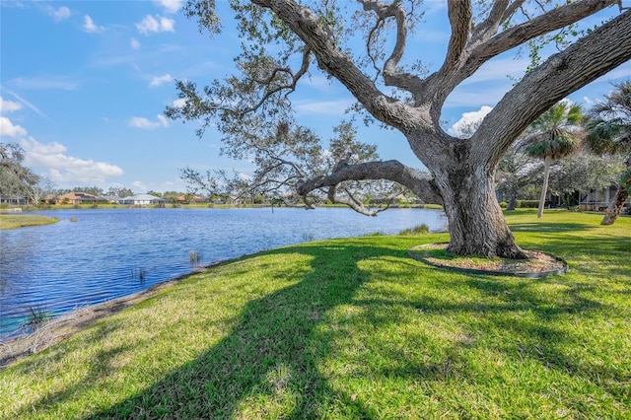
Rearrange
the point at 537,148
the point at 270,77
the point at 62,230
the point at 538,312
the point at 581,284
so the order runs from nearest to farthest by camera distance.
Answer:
1. the point at 538,312
2. the point at 581,284
3. the point at 270,77
4. the point at 537,148
5. the point at 62,230

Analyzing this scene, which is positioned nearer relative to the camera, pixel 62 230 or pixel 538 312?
pixel 538 312

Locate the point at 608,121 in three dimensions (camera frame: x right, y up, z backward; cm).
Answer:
(1129, 339, -1104)

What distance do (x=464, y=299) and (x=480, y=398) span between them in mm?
1696

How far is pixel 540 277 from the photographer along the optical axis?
420cm

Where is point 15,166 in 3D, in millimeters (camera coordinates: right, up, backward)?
(-29641, 4332, -28328)

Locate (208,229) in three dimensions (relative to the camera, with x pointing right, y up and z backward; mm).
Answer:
(-8307, -1493, -22281)

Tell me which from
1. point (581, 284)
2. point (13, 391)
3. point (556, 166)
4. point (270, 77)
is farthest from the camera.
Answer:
point (556, 166)

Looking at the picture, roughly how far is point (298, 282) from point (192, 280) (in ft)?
10.5

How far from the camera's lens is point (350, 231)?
60.0ft

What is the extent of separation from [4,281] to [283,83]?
403 inches

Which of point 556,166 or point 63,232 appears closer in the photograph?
point 63,232

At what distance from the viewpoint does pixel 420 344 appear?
2.46m

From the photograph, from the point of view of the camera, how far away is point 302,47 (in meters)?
8.41

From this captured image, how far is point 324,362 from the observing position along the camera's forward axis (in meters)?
2.28

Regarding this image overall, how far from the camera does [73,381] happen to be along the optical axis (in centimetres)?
232

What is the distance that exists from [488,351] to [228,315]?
262 centimetres

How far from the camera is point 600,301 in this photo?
10.8 ft

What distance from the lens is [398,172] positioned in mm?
6168

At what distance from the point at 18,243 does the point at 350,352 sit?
20614mm

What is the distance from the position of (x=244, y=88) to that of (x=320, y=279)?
22.2 ft

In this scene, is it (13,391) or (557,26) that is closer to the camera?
(13,391)

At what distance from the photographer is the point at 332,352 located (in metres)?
2.40
